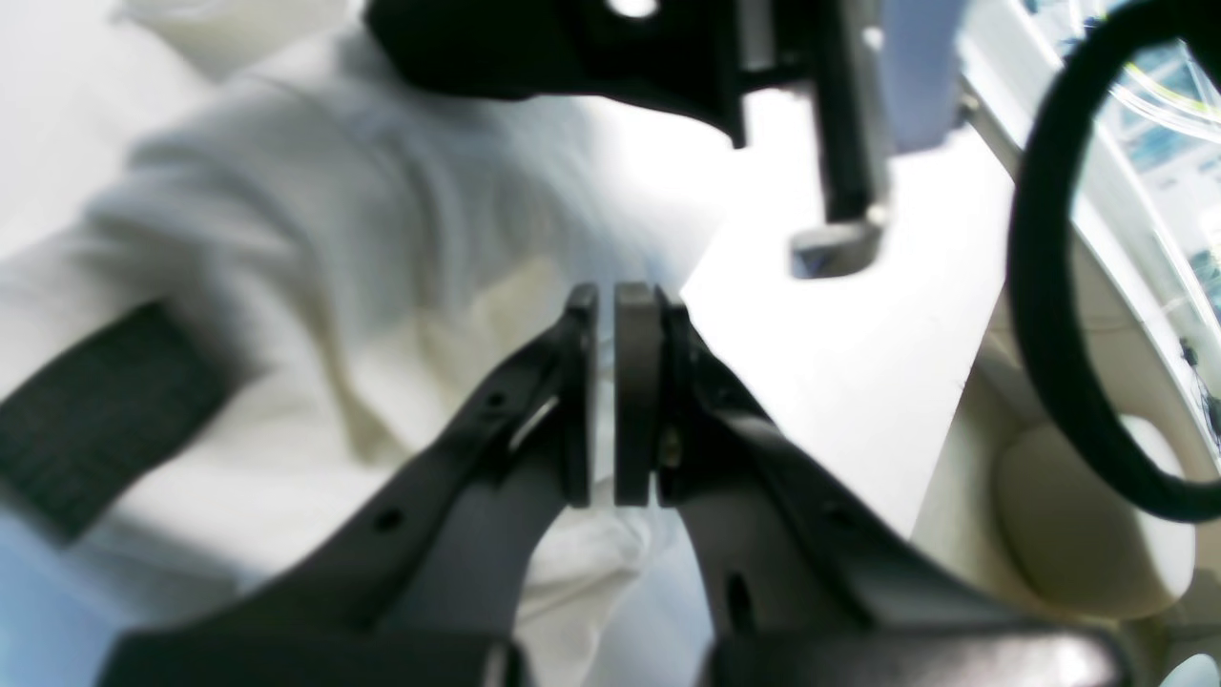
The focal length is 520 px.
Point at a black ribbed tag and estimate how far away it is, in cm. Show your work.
Location: (96, 419)
Opposite edges: (55, 359), (149, 468)
Size in the image = √((149 - 55)² + (468 - 359)²) = 144 px
Physical size ≈ 3.6 cm
Distance from the camera = focal length × physical size / size in the image = 520 × 3.6 / 144 = 13.0 cm
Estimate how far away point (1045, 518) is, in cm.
121.2
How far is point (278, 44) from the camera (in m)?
0.18
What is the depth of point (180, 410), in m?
0.14
